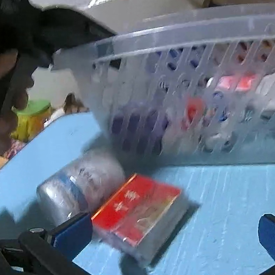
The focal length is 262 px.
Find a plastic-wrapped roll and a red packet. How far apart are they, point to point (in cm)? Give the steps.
Plastic-wrapped roll: pixel (81, 183), depth ≈ 18.9 cm
Red packet: pixel (141, 212), depth ≈ 17.7 cm
Difference across the image ≈ 5.1 cm
Depth difference = 18.9 − 17.7 = 1.2 cm
Straight-line distance = √(difference across the image² + depth difference²) = √(5.1² + 1.2²) = 5.2 cm
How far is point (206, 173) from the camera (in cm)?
23.4
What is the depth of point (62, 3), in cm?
87.5
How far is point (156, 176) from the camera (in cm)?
24.5
